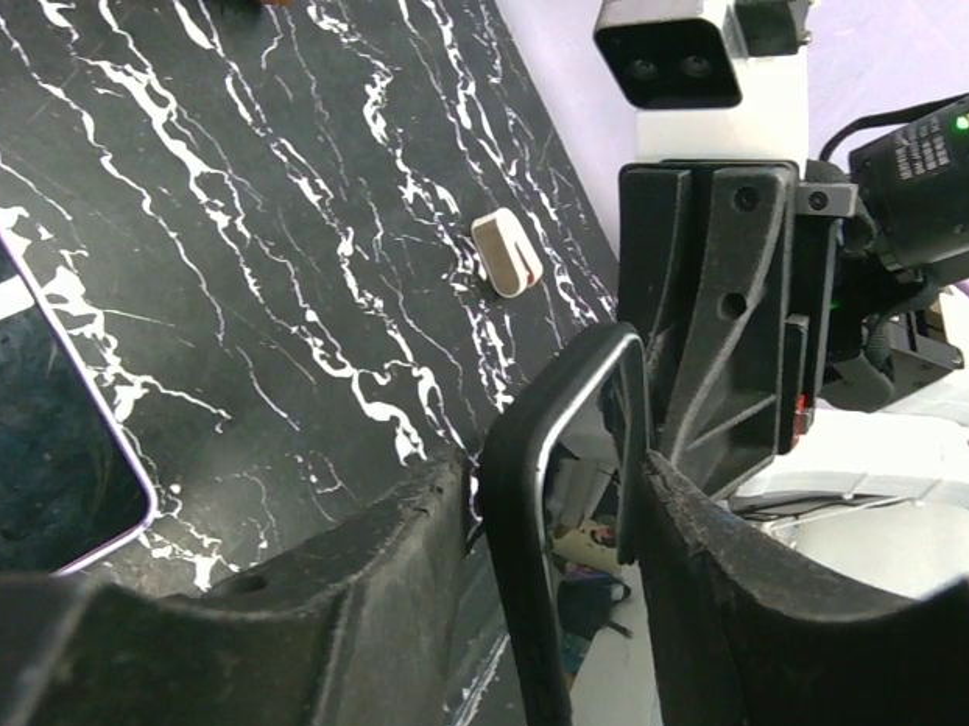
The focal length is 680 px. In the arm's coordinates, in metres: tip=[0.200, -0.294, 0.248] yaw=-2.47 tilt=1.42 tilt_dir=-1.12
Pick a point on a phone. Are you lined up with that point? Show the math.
Phone: pixel (33, 489)
Where the gripper would land if lowered straight down: (101, 555)
Gap right in the picture ≈ -0.030 m
Gap up in the picture ≈ 0.020 m
Picture right, in the arm's axes = (cos(yaw), sin(yaw)) = (cos(-2.47), sin(-2.47)) = (-0.783, -0.622)
Picture up, in the arm's axes = (-sin(yaw), cos(yaw)) = (0.622, -0.783)
Move = gap right × picture right + gap up × picture up = -0.030 × (-0.783, -0.622) + 0.020 × (0.622, -0.783) = (0.036, 0.003) m
Target = tip + move = (0.200, -0.294) + (0.036, 0.003) = (0.236, -0.291) m
Distance to move = √(0.036² + 0.003²) = 0.036 m
Lined up (within 0.02 m)? 0.036 ≥ 0.02, so no
